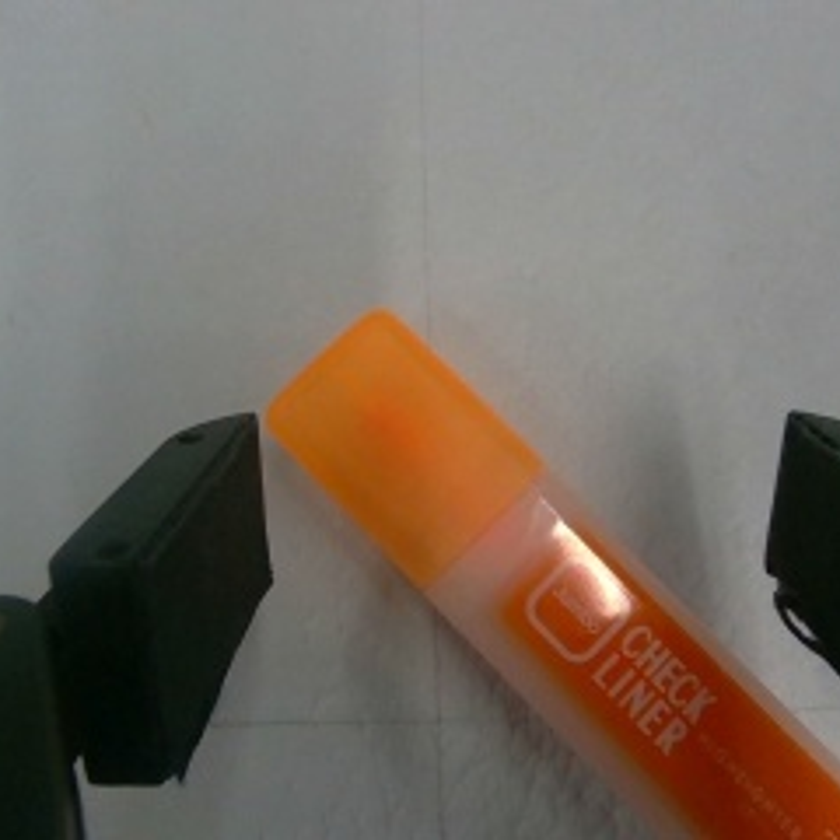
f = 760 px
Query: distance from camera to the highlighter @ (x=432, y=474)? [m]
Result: approximately 0.110 m
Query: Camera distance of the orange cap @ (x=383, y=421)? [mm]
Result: approximately 111 mm
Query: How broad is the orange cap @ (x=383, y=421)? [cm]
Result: approximately 3.5 cm
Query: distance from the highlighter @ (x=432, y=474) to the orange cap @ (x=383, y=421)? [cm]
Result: approximately 1.1 cm
